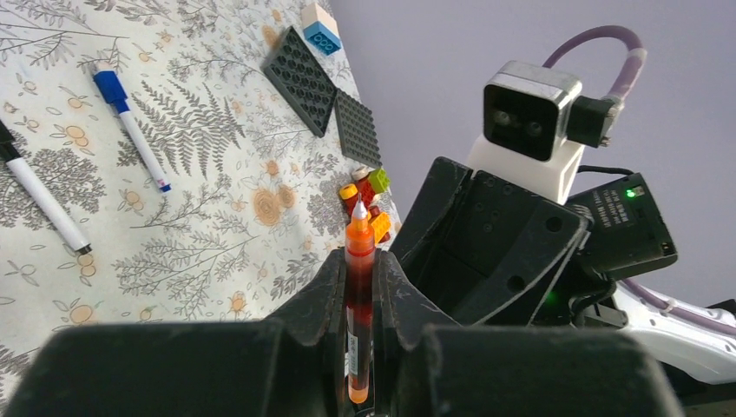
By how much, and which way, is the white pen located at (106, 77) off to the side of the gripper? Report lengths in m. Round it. 0.21 m to the left
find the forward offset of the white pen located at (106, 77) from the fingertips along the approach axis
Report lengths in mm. 189 mm
